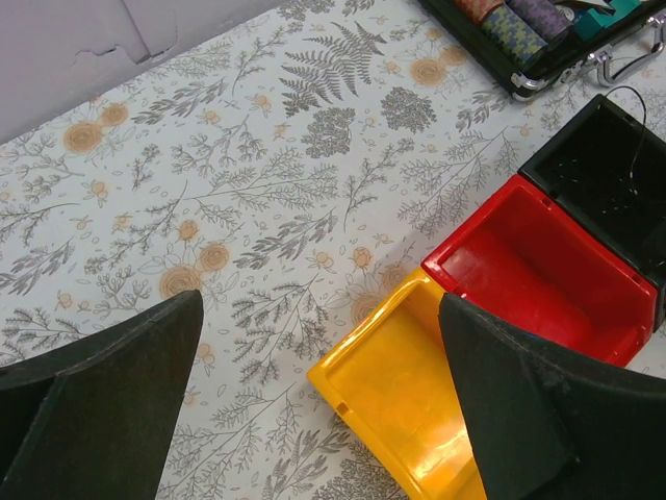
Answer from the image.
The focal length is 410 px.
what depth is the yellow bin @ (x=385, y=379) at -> 360 millimeters
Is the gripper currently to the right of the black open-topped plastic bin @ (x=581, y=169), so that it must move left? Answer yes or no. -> no
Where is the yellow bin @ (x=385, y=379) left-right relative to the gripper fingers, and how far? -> right: 55 millimeters
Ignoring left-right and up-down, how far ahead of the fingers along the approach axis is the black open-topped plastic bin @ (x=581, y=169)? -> 261 millimeters
